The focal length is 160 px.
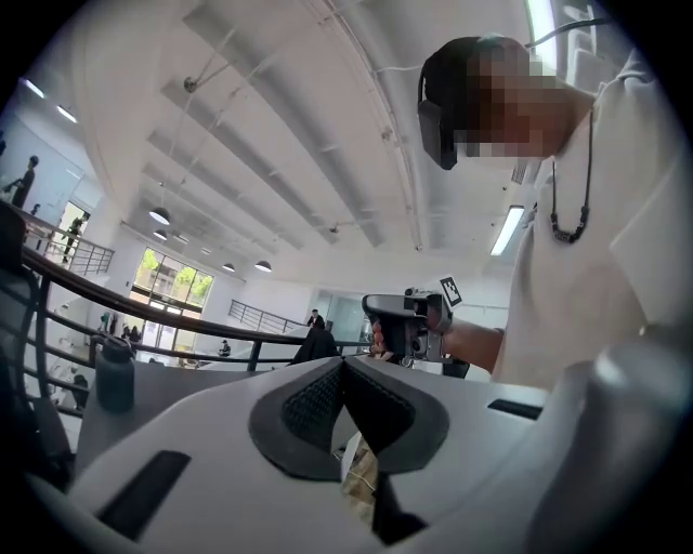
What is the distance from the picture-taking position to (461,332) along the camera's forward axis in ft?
0.904

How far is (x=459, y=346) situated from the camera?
272mm

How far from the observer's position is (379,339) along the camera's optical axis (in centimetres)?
28.6

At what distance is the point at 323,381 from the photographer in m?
0.084

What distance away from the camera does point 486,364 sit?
23.9 centimetres

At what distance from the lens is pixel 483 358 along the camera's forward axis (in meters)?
0.248

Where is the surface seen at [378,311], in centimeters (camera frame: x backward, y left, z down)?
(-26.9, -5.6, 5.8)

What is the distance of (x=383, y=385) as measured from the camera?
72mm

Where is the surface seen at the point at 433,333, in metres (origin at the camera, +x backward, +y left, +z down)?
(-0.262, -0.158, 0.102)

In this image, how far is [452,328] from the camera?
0.917ft

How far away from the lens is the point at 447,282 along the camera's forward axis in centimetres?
28.9
